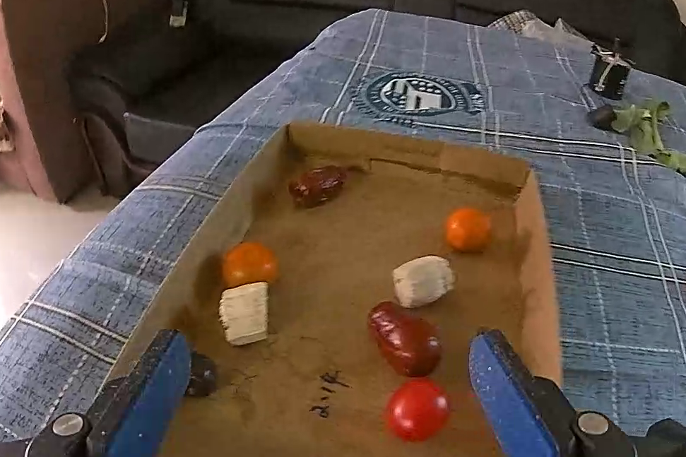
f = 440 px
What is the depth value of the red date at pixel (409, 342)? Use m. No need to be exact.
It's about 0.21 metres away.
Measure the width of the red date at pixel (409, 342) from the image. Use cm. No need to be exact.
It's about 3 centimetres across.
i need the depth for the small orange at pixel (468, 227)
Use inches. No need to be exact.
11 inches or so.
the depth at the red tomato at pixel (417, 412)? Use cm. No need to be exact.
About 18 centimetres from the camera.
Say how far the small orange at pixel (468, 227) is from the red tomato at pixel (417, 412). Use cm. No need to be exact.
They're about 14 centimetres apart.
